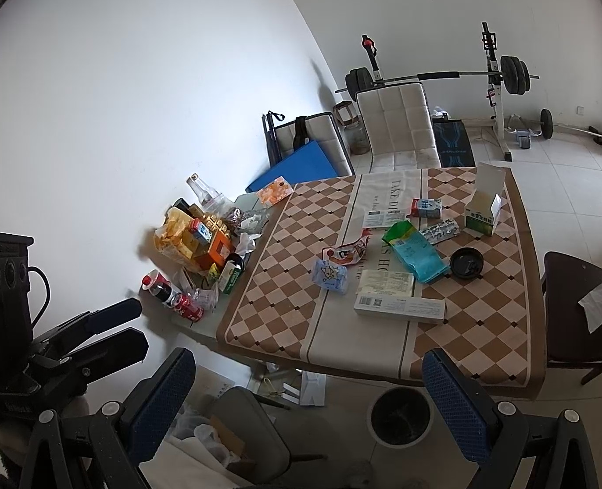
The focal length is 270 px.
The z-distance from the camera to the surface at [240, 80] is 1.24 m.
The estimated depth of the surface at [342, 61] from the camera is 2.01 m.
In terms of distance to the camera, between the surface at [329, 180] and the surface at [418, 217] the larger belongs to the surface at [329, 180].
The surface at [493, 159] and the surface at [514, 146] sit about 0.32 m from each other.
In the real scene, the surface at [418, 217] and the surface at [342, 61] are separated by 2.01 m, point to point.
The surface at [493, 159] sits 1.66 m from the camera.
